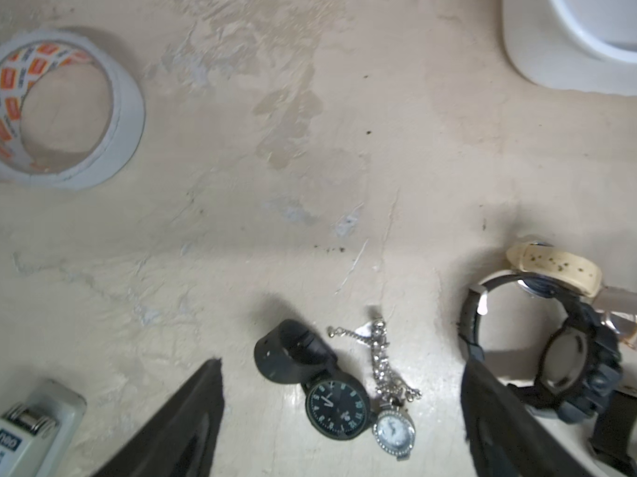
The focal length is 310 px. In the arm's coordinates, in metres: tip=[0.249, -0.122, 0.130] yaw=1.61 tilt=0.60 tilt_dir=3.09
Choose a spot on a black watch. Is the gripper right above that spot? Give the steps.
Black watch: at (294, 357)
Going straight down, the gripper lands at: (333, 299)
Offset right in the picture: about -0.023 m
Offset up in the picture: about -0.026 m
Picture right, in the arm's axes = (cos(yaw), sin(yaw)) = (cos(1.61), sin(1.61)) = (-0.039, 0.999)
Picture up, in the arm's axes = (-sin(yaw), cos(yaw)) = (-0.999, -0.039)
Move = offset right * picture right + offset up * picture up = -0.023 * (-0.039, 0.999) + (-0.026) * (-0.999, -0.039) = (0.027, -0.022) m
Goal = tip + move = (0.249, -0.122) + (0.027, -0.022) = (0.276, -0.144) m
Distance to move = sqrt(0.027^2 + (-0.022)^2) = 0.035 m
Lined up (within 0.02 m)? 0.035 >= 0.02, so no
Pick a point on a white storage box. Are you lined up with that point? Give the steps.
White storage box: at (614, 25)
Going straight down, the gripper lands at: (333, 299)
Offset right in the picture: about 0.210 m
Offset up in the picture: about 0.185 m
Picture right, in the arm's axes = (cos(yaw), sin(yaw)) = (cos(1.61), sin(1.61)) = (-0.039, 0.999)
Picture up, in the arm's axes = (-sin(yaw), cos(yaw)) = (-0.999, -0.039)
Move = offset right * picture right + offset up * picture up = 0.210 * (-0.039, 0.999) + 0.185 * (-0.999, -0.039) = (-0.193, 0.203) m
Goal = tip + move = (0.249, -0.122) + (-0.193, 0.203) = (0.056, 0.081) m
Distance to move = sqrt((-0.193)^2 + 0.203^2) = 0.280 m
Lined up (within 0.02 m)? 0.280 >= 0.02, so no
